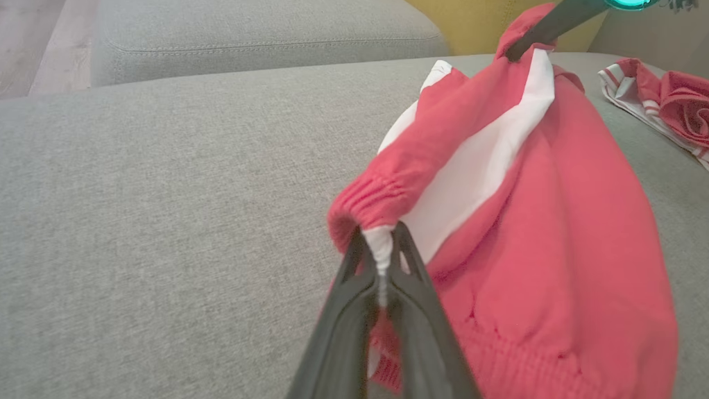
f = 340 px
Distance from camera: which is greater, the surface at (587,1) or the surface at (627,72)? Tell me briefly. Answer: The surface at (627,72), it's more distant.
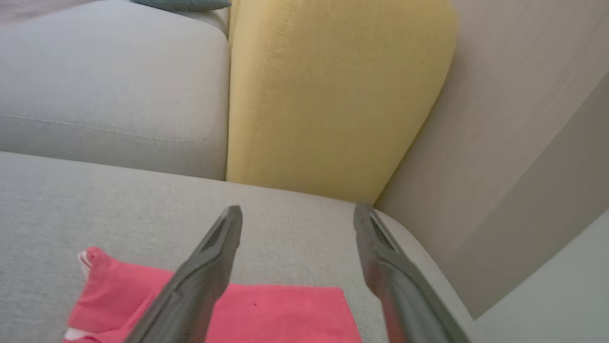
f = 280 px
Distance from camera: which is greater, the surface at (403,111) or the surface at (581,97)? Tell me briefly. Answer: The surface at (403,111), it's more distant.
